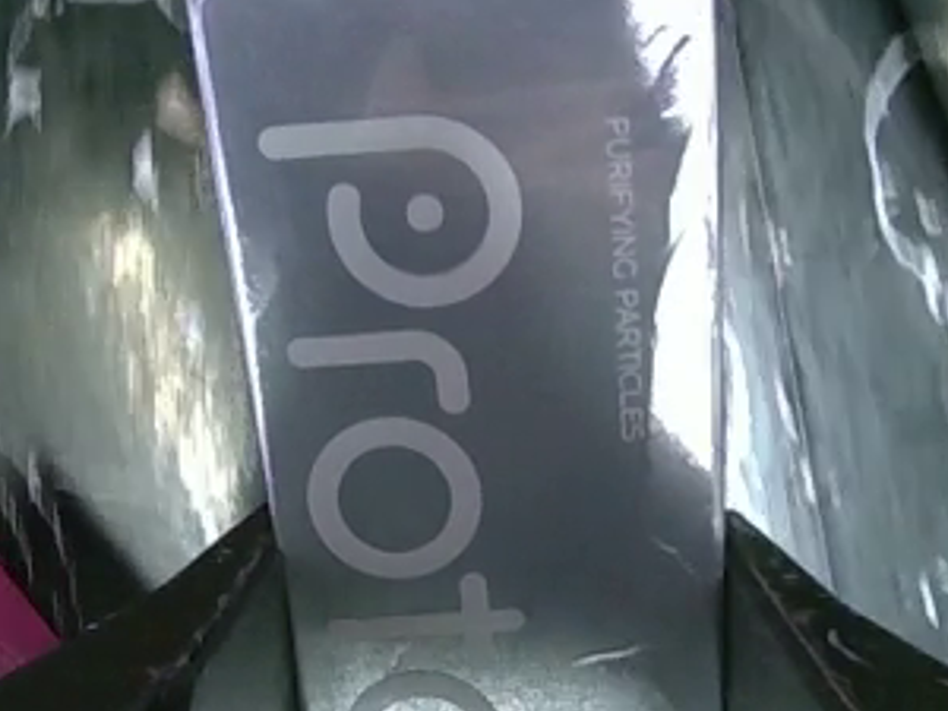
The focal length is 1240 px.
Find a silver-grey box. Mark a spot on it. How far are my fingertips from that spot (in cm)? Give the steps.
Where the fingertips would meet: at (522, 535), depth ~ 14.9 cm
Silver-grey box: at (466, 127), depth ~ 10.3 cm
Ahead = object depth - fingertip depth = 10.3 - 14.9 = -4.6 cm
Right of the fingertips ~ -0.4 cm
Down from the fingertips ~ -4.0 cm
Distance = sqrt(ahead**2 + right**2 + down**2) = sqrt((-4.6)**2 + (-0.4)**2 + (-4.0)**2) = 6.1 cm
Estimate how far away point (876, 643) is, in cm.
9.9
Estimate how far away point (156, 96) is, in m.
0.143
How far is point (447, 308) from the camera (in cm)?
10.7
